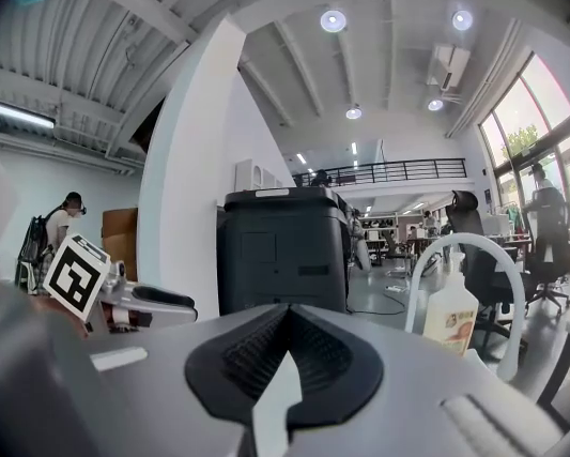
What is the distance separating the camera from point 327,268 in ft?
2.011

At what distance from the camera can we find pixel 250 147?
240.3 cm

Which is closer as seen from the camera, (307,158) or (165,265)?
(165,265)

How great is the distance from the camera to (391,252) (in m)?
3.147

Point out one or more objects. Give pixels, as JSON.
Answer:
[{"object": "pump bottle", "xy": [449, 321]}]

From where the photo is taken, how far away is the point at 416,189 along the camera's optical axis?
446.1 centimetres

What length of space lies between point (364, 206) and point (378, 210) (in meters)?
0.622

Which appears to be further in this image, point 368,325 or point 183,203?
point 183,203

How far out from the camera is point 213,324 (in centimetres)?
7.4

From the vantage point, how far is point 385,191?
5.048 metres

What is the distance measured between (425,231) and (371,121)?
13.616ft

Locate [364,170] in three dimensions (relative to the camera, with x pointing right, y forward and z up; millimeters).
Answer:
(2983, 5504, 2185)

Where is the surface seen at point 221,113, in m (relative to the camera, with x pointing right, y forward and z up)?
(-0.310, 0.658, 0.555)

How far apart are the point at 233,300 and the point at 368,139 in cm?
667.9

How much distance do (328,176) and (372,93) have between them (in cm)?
339.1

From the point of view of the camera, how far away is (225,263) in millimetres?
708

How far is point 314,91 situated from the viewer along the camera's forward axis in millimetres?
4361

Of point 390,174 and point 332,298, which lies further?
point 390,174
